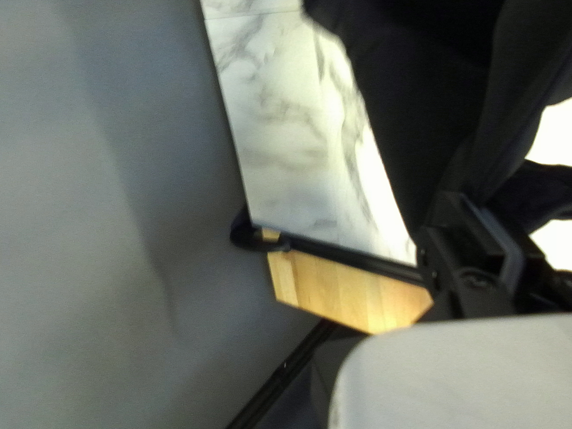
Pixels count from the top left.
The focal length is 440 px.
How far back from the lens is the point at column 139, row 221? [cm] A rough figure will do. 58 centimeters
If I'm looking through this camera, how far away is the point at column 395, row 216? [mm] 549 millimeters
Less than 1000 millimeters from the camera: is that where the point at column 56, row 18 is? yep
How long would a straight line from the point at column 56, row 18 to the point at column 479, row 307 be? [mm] 495 millimeters
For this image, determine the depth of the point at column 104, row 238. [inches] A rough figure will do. 21 inches
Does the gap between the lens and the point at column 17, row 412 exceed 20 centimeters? yep
